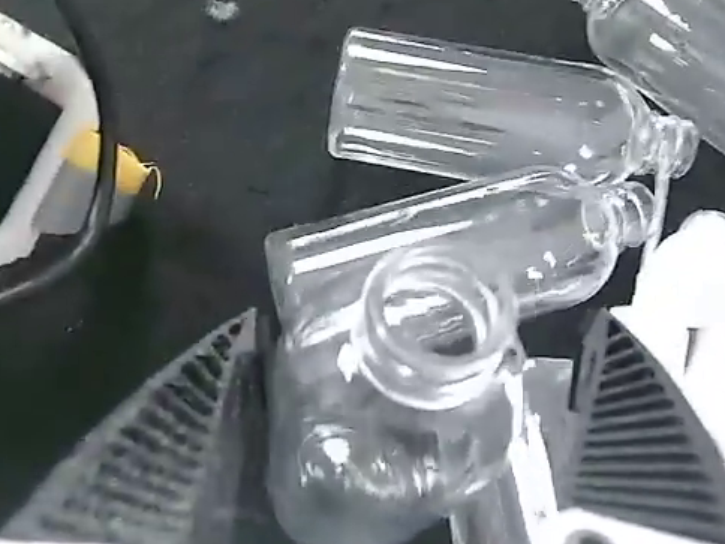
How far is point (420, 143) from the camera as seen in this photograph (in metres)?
0.21

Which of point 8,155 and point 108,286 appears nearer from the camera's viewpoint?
point 8,155

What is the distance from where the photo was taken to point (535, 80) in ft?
0.68

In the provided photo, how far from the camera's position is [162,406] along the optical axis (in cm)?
10.4

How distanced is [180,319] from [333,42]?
0.392 feet

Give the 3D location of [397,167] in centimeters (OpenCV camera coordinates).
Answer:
(1.1, -3.3, 21.6)

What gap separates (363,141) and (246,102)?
0.05m

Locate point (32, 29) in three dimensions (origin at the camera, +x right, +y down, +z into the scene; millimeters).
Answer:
(-121, -89, 242)

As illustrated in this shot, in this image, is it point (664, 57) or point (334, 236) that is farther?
point (664, 57)

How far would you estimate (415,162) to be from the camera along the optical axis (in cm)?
21.1

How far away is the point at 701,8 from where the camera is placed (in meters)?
0.23

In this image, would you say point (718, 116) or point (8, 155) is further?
point (718, 116)

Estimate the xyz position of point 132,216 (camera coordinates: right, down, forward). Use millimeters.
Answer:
(-72, -17, 210)

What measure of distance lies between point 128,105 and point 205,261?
69 mm

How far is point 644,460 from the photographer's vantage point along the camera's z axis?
0.09 meters

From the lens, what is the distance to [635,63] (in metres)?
0.24

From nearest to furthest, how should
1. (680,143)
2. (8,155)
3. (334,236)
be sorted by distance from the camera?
(8,155) → (334,236) → (680,143)

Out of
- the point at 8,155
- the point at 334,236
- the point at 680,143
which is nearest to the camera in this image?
the point at 8,155

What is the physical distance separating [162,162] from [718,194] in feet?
0.59

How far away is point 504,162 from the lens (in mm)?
207

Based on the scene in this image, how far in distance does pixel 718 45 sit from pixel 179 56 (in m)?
0.18

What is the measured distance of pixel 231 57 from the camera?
0.24m

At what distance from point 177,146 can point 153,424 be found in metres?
0.14
